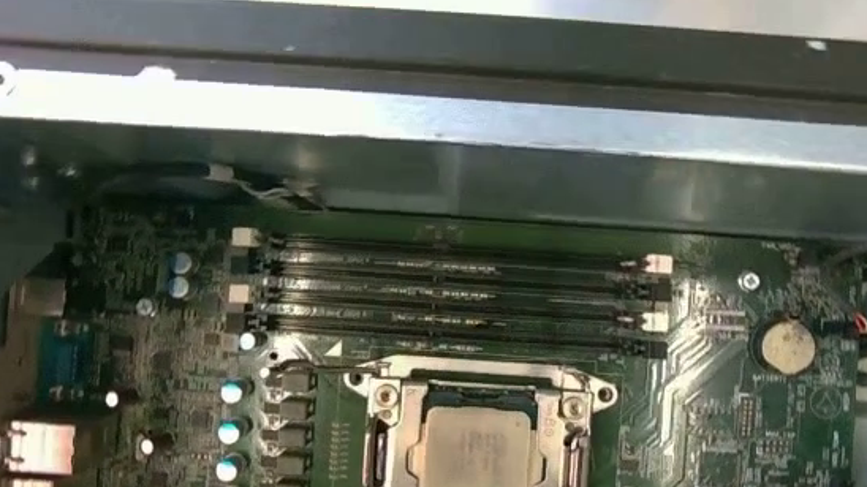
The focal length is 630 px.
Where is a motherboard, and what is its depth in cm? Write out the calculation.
Pixel: (277, 389)
Opposite edges: (11, 427), (850, 447)
Apparent size = √((850 - 11)² + (447 - 427)²) = 839 px
Actual size ≈ 30.2 cm
Distance = focal length × actual size / apparent size = 630 × 30.2 / 839 = 22.7 cm
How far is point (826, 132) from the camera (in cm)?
8.9
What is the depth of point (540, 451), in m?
0.230
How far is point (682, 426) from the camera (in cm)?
23.7
